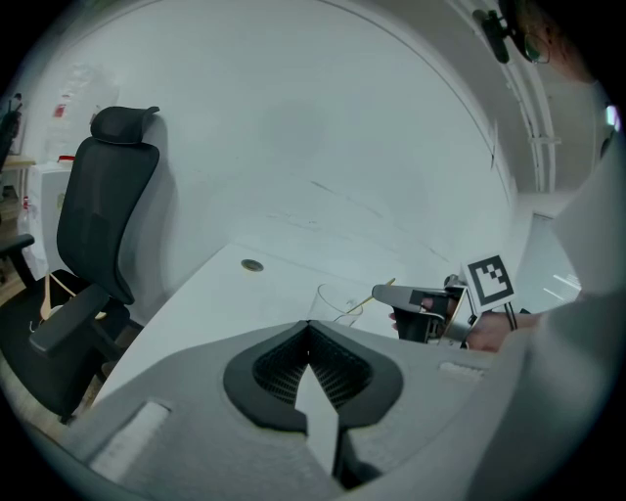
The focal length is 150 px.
- Which is further off, the surface at (368, 328) or the surface at (298, 272)?
- the surface at (298, 272)
- Estimate the camera's range to the surface at (261, 171).
- about 45.2 centimetres
- Could you figure out which of the surface at (244, 173) and the surface at (233, 272) is farther away?
- the surface at (244, 173)
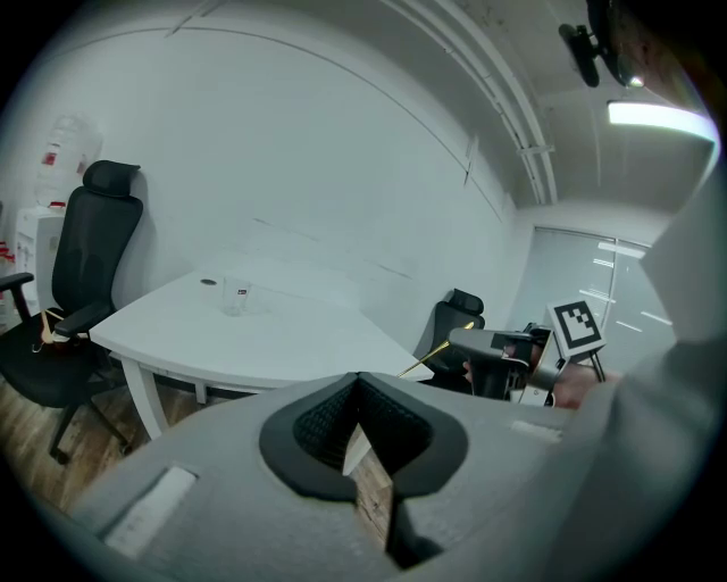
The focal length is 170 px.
- Which is further off, the cup at (236, 298) or the surface at (408, 294)?
- the surface at (408, 294)
- Estimate the camera's range to the surface at (214, 287).
- about 55.2 centimetres
- Could you figure out which of the surface at (290, 338) and the surface at (208, 251) is farther away?
- the surface at (208, 251)
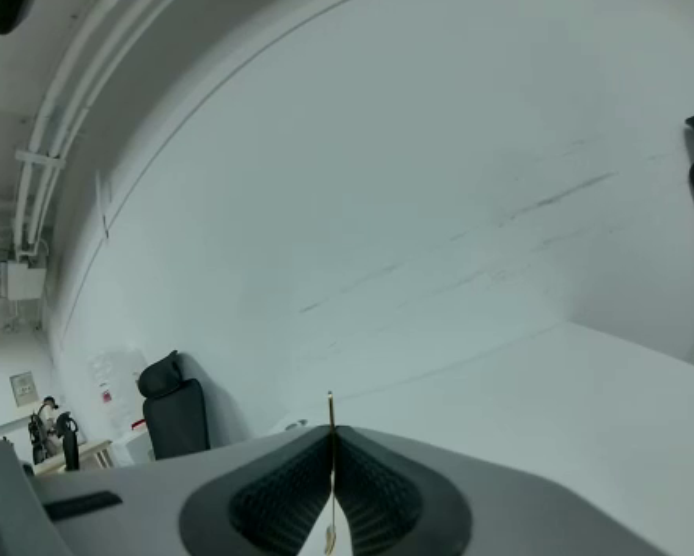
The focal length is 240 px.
- Which is further off, the surface at (215, 316) or the surface at (481, 365)?
- the surface at (215, 316)
- Estimate the camera's range to the surface at (327, 173).
- about 71.1 centimetres
- Could you figure out which of the surface at (449, 384) and the surface at (159, 448) is farther away?
- the surface at (159, 448)
